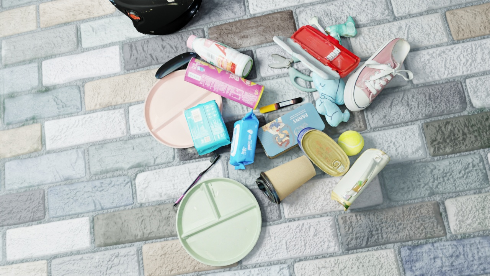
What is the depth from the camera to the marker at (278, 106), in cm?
97.8
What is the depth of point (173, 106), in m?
0.99
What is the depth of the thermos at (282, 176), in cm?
90.8
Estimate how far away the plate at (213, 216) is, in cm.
93.5
